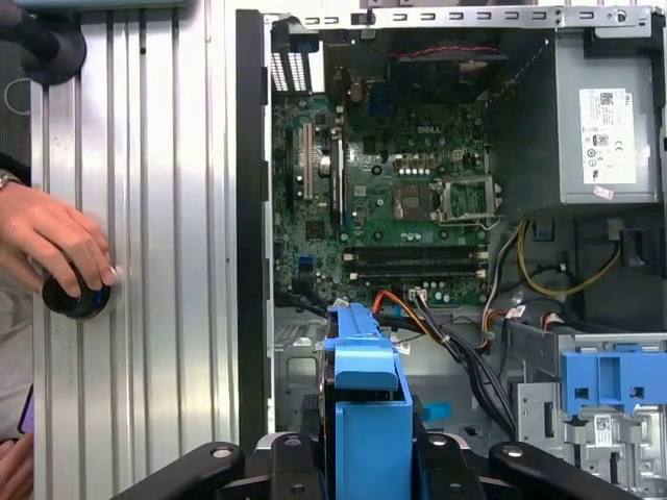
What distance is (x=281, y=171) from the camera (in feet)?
1.548

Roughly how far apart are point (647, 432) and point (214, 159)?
495mm

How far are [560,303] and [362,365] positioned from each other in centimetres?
36.6

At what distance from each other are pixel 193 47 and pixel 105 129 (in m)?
0.146

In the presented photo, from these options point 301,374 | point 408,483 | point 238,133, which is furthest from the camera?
point 301,374

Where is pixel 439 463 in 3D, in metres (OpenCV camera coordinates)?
(0.027, 0.053, 0.104)

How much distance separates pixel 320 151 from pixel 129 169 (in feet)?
0.762

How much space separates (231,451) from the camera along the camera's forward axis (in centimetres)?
10.8

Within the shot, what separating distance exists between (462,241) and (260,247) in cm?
25.5

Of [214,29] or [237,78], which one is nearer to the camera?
[237,78]

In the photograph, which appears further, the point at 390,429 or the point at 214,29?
the point at 214,29

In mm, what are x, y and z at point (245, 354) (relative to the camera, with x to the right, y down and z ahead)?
(-64, 75, 311)

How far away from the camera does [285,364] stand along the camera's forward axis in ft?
1.576

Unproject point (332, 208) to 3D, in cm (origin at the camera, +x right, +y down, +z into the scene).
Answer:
(0.2, -5.0, 45.6)

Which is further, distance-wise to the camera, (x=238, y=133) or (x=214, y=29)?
(x=214, y=29)

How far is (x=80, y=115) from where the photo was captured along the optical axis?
1.641 ft

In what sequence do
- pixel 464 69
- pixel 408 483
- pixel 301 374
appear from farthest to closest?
pixel 301 374
pixel 464 69
pixel 408 483

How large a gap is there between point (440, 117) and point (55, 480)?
0.619 meters

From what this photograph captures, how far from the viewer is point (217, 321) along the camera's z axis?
48.4cm

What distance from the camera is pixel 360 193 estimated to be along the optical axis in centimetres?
47.1

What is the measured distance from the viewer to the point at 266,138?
1.057 feet

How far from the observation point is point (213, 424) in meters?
0.483

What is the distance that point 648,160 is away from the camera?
1.079 feet
